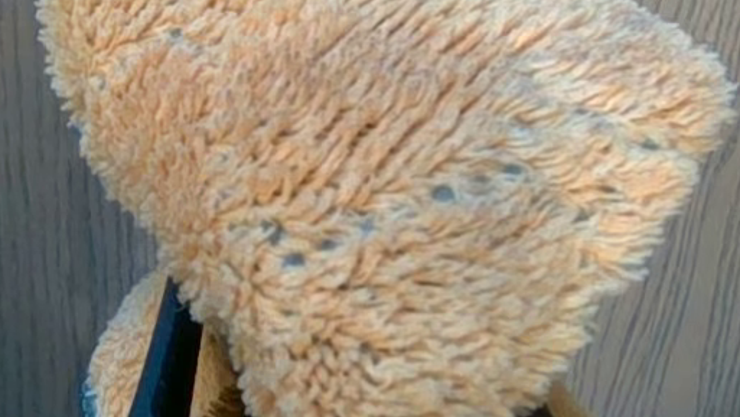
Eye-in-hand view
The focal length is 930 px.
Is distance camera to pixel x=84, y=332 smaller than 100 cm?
yep
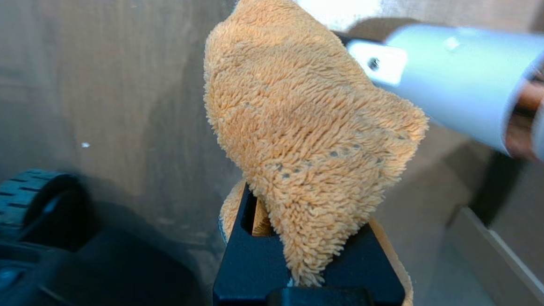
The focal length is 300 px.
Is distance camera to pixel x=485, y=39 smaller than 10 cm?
nope
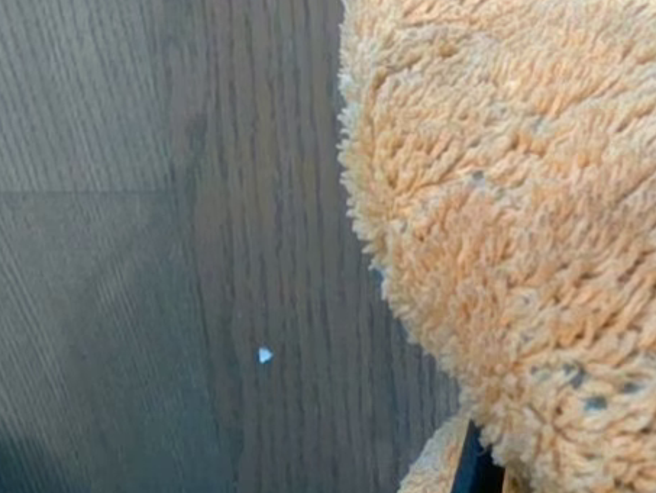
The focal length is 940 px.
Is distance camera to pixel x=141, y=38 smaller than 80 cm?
yep
